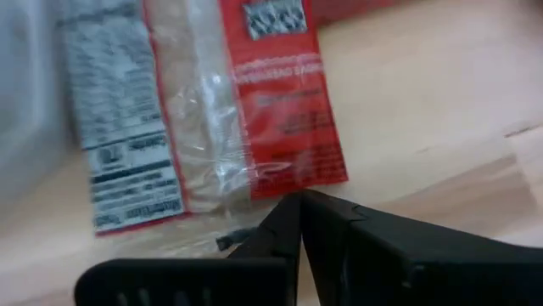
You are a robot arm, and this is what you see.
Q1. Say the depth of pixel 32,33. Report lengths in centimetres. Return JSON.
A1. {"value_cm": 10.5}

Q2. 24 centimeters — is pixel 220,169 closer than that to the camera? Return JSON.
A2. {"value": true}

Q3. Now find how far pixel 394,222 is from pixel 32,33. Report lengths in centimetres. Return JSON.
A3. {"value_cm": 14.3}

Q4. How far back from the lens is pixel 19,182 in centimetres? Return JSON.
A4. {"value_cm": 10.6}

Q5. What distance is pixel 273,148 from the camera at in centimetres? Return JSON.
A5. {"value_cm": 9.6}

